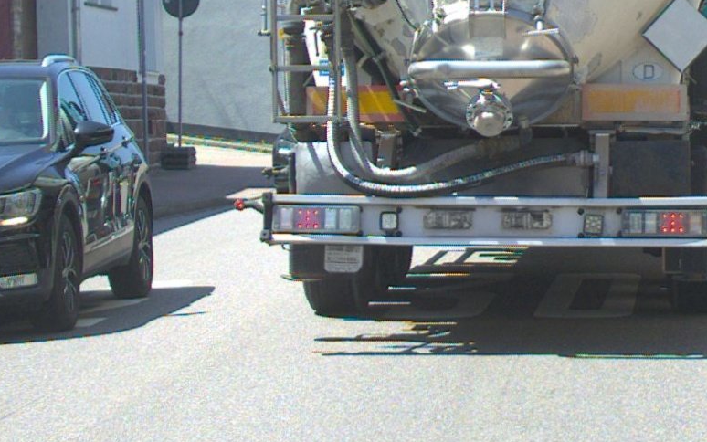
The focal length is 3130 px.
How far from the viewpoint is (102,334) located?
59.1 feet

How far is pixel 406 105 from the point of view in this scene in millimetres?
16332

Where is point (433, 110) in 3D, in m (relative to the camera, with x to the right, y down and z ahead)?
(0.41, -0.57, 16.01)

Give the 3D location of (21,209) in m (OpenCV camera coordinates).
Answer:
(-1.92, -0.06, 18.21)

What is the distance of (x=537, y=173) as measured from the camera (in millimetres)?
15764

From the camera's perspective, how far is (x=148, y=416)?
1342cm

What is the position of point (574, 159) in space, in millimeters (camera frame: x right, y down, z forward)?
(1149, -316, 16279)

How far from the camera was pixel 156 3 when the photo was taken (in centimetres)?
4636

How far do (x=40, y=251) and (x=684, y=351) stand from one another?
396 cm

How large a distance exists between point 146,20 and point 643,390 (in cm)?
3138

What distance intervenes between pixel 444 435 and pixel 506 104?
10.3ft

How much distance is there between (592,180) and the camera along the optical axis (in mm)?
16366

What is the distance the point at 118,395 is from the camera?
47.0ft

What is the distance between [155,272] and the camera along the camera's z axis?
21104 mm

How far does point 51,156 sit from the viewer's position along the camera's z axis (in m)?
18.6
